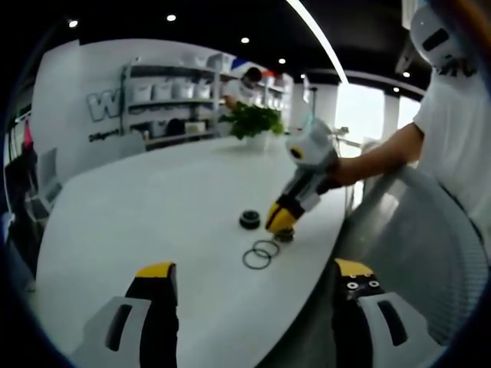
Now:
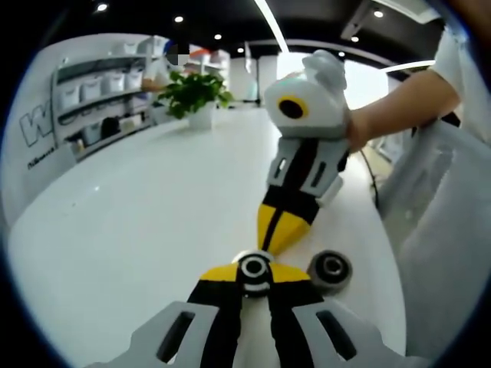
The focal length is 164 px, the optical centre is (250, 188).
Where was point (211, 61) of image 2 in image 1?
[275, 84]
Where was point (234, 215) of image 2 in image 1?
[255, 203]
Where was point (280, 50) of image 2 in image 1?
[340, 81]
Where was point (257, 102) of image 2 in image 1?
hidden
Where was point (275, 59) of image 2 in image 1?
[336, 89]
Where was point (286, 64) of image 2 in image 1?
[345, 96]
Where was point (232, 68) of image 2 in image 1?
[294, 93]
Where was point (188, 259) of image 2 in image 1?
[227, 213]
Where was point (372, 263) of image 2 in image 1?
[314, 241]
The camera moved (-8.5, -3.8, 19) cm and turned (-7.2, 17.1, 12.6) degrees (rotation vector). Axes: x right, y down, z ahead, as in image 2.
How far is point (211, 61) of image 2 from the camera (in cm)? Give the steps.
In image 1: (275, 84)
Lens distortion: too large to triangulate
Depth ≈ 288.4 cm
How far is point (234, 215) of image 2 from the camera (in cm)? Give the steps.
In image 1: (255, 203)
Lens distortion: small
Without the rotation = (255, 203) rotated by (7.2, -17.1, -12.6) degrees = (206, 187)
Parallax in x = 206 - 234 = -28 px
Pixels from centre = 206 - 250 = -44 px
Depth = (focal length × move right - pixels from centre × move ahead) / parallax = (164 × (-8.5) - (-44) × 19) / (-28) = (-1394 - (-836)) / (-28) = -558 / (-28) = 19.9 cm
